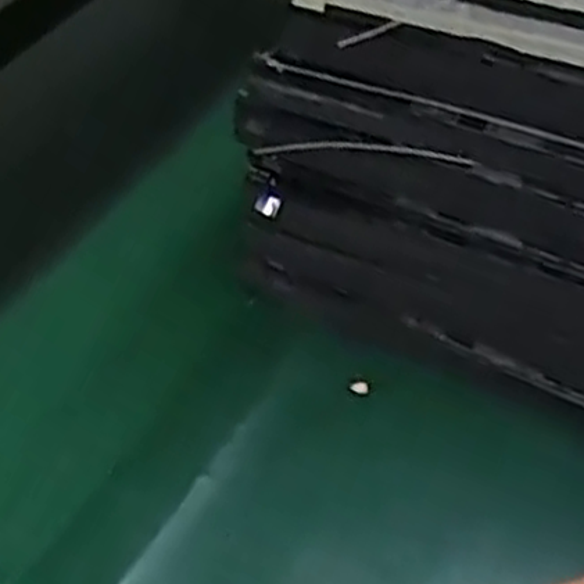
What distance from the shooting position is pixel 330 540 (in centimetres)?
47.7

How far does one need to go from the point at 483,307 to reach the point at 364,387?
76 mm

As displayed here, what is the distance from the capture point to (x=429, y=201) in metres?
0.459

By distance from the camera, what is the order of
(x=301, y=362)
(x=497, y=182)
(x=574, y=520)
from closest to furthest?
(x=497, y=182) → (x=574, y=520) → (x=301, y=362)

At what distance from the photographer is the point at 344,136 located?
1.493 ft

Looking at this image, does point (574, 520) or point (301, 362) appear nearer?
point (574, 520)

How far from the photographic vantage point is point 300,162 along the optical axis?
47.8 centimetres

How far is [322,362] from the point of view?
532 millimetres

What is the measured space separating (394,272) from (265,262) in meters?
0.071

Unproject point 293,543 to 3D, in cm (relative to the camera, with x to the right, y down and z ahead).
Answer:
(0.0, 11.2, 47.4)

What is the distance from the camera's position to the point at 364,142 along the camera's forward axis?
0.452 meters

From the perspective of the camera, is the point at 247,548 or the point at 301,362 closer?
the point at 247,548

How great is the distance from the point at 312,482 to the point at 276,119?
172 millimetres

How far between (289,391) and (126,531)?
4.17 inches

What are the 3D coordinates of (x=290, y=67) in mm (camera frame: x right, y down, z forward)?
(0, -103, 463)

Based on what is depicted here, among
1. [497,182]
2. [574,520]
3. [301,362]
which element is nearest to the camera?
[497,182]

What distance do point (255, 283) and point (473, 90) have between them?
0.549 ft

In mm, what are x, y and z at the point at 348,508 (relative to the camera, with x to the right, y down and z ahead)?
(25, 99, 489)

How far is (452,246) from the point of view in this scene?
470mm

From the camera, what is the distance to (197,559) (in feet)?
1.522

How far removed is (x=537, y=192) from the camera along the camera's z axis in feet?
1.416

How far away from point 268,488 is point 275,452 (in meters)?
0.021
